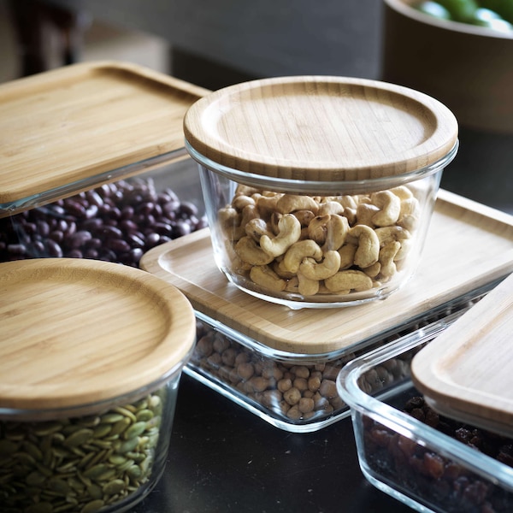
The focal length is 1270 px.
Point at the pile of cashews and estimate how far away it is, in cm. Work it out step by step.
Position in the image: (319, 239)
Opposite edges: (227, 241), (411, 238)
Size in the image = sqrt((411 - 227)**2 + (241 - 238)**2) = 184 px
True size ~ 9.7 cm
Distance = focal length * true size / size in the image = 1270 * 9.7 / 184 = 67.0 cm
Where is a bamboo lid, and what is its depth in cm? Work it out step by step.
Position in the image: (320, 127)
Opposite edges: (184, 125), (456, 130)
Size in the image = sqrt((456 - 184)**2 + (130 - 125)**2) = 272 px
True size ~ 14.6 cm
Distance = focal length * true size / size in the image = 1270 * 14.6 / 272 = 68.2 cm
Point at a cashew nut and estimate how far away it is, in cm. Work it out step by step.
Position in the image: (348, 281)
Opposite edges: (324, 282), (371, 280)
Size in the image = sqrt((371 - 324)**2 + (282 - 280)**2) = 47 px
True size ~ 2.5 cm
Distance = focal length * true size / size in the image = 1270 * 2.5 / 47 = 67.6 cm
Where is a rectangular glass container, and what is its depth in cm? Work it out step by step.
Position in the image: (297, 374)
Opposite edges: (184, 371), (489, 286)
Size in the image = sqrt((489 - 184)**2 + (371 - 286)**2) = 317 px
True size ~ 16.8 cm
Distance = focal length * true size / size in the image = 1270 * 16.8 / 317 = 67.3 cm
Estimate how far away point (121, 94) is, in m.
0.866
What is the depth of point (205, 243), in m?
0.761
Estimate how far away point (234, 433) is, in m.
0.676
